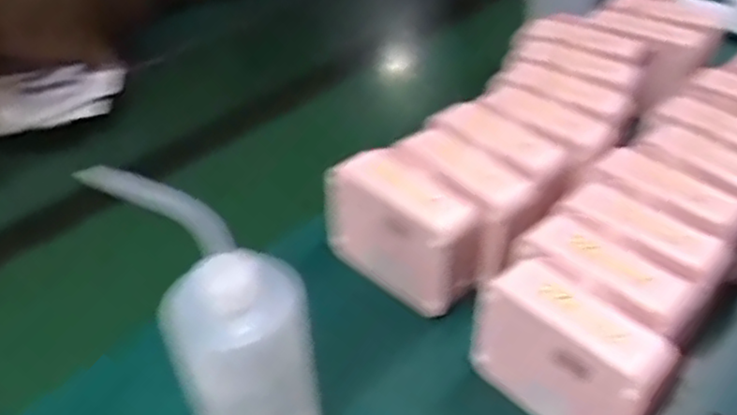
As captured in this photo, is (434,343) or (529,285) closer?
(529,285)

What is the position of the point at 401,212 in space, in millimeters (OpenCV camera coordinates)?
(26, 4, 538)

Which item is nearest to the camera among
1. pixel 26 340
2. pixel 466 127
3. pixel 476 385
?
pixel 476 385

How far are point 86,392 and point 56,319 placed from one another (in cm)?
17.6

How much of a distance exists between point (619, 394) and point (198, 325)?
258 millimetres

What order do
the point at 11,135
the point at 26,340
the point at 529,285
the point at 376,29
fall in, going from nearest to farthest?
the point at 529,285
the point at 26,340
the point at 11,135
the point at 376,29

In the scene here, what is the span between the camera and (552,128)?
612mm

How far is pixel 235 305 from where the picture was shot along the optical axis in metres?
0.40

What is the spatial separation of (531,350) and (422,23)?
1025mm

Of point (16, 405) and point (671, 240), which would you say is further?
point (16, 405)

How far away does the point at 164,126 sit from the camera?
90.0cm

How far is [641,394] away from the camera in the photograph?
420mm

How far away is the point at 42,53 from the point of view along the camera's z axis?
943 mm

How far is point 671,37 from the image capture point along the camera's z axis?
2.386 ft

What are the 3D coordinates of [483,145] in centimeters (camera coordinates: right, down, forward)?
(9.9, -5.2, 59.8)

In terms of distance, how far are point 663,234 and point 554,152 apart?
121 mm

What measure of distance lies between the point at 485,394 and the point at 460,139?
0.709ft

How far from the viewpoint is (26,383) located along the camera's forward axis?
0.67 m

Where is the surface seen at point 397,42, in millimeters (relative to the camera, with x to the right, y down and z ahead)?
(62, -338, 1457)

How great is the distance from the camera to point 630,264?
1.588ft

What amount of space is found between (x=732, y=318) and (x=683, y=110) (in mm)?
190

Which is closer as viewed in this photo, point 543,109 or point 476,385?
point 476,385

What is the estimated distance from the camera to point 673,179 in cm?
55.2
